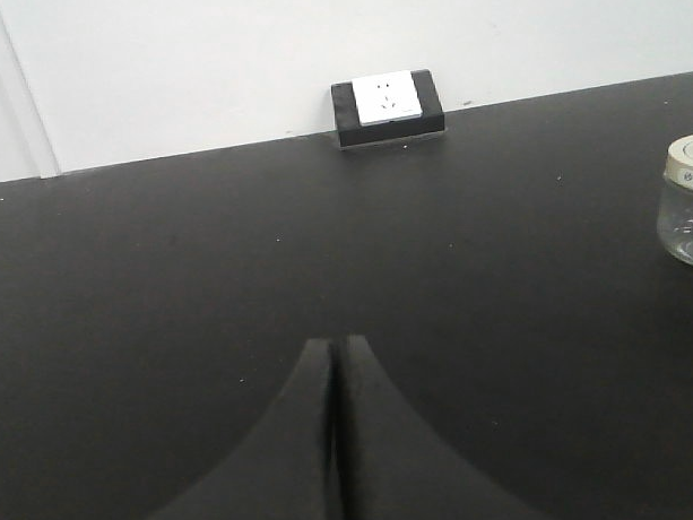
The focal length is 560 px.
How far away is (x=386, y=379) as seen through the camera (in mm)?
95

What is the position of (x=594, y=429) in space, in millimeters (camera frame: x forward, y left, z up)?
(294, -127, -86)

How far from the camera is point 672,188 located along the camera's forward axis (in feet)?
1.281

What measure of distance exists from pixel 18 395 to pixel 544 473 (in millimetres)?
333

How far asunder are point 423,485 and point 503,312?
33.6cm

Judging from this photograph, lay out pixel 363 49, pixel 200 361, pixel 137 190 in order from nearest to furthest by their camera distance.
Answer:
pixel 200 361
pixel 137 190
pixel 363 49

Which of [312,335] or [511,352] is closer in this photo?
[511,352]

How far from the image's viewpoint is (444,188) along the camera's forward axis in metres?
0.592

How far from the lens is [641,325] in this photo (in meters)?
0.359

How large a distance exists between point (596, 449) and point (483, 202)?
30.2 cm

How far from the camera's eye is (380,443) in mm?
77

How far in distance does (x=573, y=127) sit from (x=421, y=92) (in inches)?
8.08

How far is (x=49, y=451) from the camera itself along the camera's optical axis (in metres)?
0.329

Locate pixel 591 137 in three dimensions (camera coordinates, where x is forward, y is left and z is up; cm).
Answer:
(66.5, -29.2, 14.6)

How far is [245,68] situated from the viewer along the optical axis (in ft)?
2.562

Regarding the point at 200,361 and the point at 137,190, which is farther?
the point at 137,190

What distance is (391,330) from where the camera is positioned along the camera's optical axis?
388mm

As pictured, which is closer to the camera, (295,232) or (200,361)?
(200,361)

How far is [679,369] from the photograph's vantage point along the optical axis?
32.2cm

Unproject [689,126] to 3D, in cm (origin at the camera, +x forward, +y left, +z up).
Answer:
(65.4, -39.9, 15.7)

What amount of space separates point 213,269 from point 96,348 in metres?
0.122

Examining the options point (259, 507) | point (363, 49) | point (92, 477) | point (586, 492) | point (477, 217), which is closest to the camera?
point (259, 507)

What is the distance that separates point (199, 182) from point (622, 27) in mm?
643
